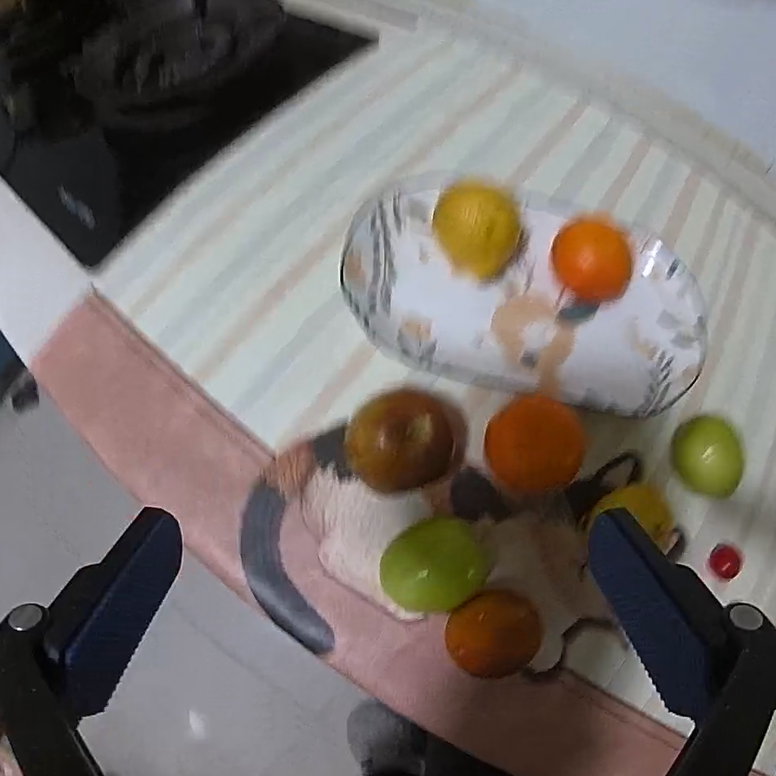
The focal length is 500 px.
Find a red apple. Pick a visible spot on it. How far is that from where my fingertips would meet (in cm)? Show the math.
Where the fingertips would meet: at (381, 495), depth ≈ 13.1 cm
Red apple: at (400, 440), depth ≈ 26.7 cm
Ahead = object depth - fingertip depth = 26.7 - 13.1 = 13.6 cm
Right of the fingertips ≈ 1.0 cm
Down from the fingertips ≈ 0.5 cm
Distance = sqrt(ahead^2 + right^2 + down^2) = sqrt(13.6^2 + 1.0^2 + 0.5^2) = 13.6 cm
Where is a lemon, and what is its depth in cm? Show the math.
Pixel: (477, 228)
Edges: (432, 215), (521, 245)
Apparent size = sqrt((521 - 432)^2 + (245 - 215)^2) = 94 px
Actual size ≈ 6.4 cm
Distance from the camera = focal length * actual size / apparent size = 500 * 6.4 / 94 = 34.0 cm
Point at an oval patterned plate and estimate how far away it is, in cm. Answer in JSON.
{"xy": [639, 374], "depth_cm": 33.0}
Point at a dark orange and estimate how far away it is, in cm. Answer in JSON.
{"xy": [493, 632], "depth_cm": 23.4}
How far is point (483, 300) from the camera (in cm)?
35.2
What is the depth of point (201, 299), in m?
0.360
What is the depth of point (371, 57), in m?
0.469
